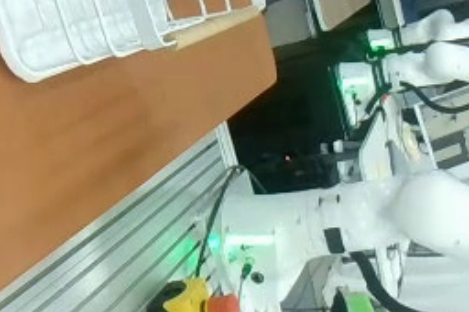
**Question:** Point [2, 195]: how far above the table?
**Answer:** 0.0 cm

